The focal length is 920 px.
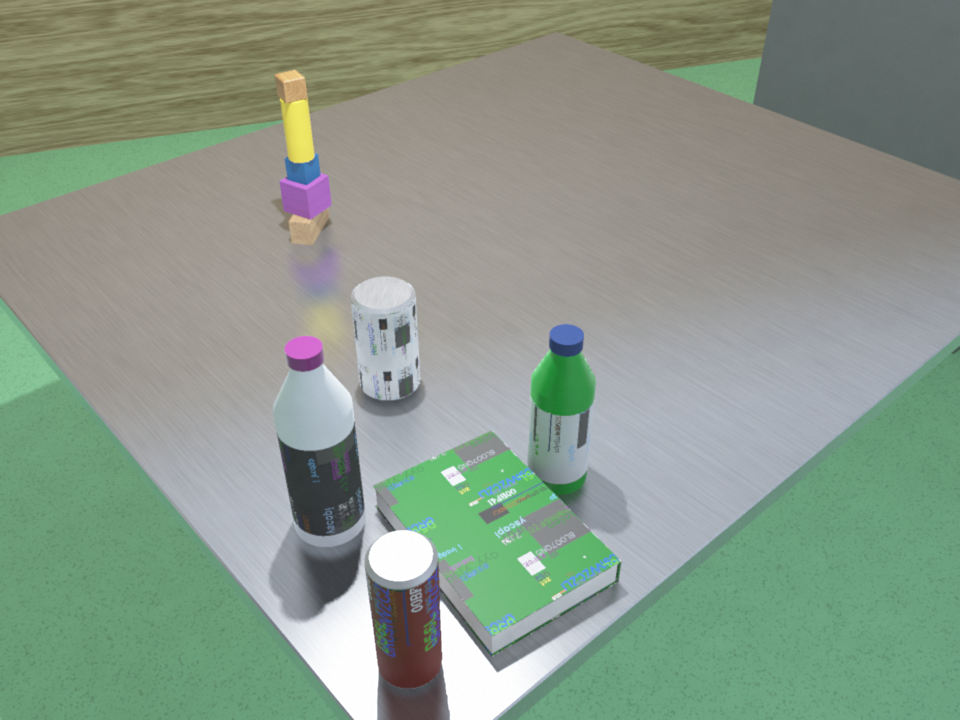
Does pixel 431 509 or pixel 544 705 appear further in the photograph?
pixel 544 705

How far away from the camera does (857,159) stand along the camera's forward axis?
1432 mm

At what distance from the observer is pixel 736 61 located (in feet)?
11.043

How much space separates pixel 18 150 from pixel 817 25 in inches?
89.30

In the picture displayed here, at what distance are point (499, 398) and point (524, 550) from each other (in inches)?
9.22

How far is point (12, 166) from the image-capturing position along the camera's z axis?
107.62 inches

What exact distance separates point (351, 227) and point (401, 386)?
0.376 metres

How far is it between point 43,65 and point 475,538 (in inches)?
96.77

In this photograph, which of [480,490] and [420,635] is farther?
[480,490]

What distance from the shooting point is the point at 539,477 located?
34.71 inches

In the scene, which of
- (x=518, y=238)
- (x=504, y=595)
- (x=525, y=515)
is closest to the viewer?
(x=504, y=595)

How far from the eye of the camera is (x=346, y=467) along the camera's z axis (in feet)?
2.595

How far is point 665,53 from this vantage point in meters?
3.262

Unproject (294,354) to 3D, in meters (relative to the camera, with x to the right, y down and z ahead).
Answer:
(-0.146, -0.004, 0.728)

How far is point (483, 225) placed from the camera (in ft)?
4.197

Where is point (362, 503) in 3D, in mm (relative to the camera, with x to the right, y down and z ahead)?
(-107, 131, 843)

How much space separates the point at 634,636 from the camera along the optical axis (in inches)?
57.91
